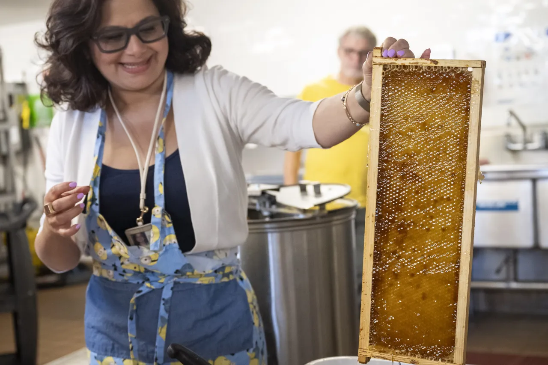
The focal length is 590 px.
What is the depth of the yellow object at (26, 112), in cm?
641.8
